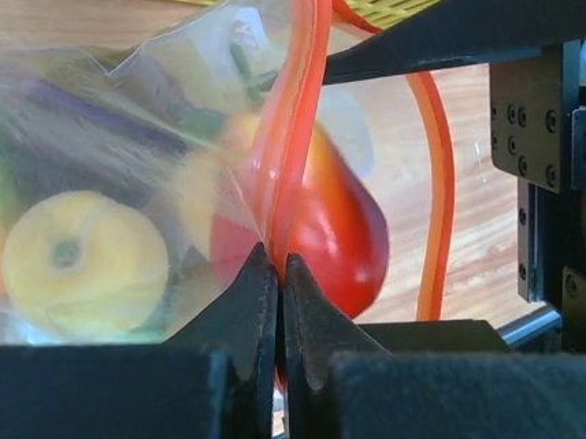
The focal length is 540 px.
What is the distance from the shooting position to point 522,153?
0.536 feet

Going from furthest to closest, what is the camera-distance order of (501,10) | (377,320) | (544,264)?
1. (377,320)
2. (544,264)
3. (501,10)

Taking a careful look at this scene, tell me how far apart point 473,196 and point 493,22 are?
43.0cm

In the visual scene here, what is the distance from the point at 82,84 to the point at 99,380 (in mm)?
320

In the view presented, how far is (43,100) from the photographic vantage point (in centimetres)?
30.3

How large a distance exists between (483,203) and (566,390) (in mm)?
527

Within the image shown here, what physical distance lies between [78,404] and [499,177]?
1.837 ft

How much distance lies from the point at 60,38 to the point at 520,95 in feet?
0.946

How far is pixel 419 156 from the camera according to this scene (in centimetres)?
48.9

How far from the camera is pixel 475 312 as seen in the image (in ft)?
1.711

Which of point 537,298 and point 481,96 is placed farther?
point 481,96

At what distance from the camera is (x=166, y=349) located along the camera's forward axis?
35 millimetres

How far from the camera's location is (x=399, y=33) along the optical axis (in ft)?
0.443

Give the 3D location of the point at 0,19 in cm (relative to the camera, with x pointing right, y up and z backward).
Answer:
(-17.9, 12.2, -31.5)

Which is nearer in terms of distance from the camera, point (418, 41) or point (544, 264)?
point (418, 41)

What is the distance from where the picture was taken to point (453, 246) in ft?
1.666

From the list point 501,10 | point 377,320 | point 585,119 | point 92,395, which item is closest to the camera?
point 92,395

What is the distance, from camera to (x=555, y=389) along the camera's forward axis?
3.4cm

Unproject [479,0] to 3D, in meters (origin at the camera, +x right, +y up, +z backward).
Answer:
(0.042, 0.049, -0.117)

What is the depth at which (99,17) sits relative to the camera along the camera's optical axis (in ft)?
1.132

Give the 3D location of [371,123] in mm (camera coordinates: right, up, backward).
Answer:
(68, 83, -462)

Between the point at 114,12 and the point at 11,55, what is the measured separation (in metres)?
0.073

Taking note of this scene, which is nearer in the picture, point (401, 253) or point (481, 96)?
point (401, 253)
